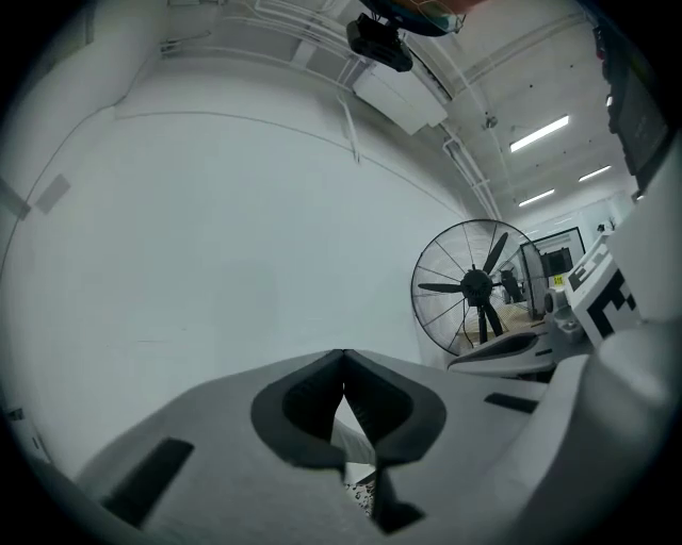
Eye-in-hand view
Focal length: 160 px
Point x=234, y=319 and point x=484, y=238 differ in depth, and the closer of them is point x=234, y=319.
Looking through the camera, point x=472, y=246 is about 78.8 cm away.
Point x=276, y=155 appears at a camera distance of 71.1 cm.
In the depth comparison of point x=289, y=238 and point x=346, y=274, the closer one is point x=289, y=238.
The camera depth at point x=227, y=144 is 57.2 cm.
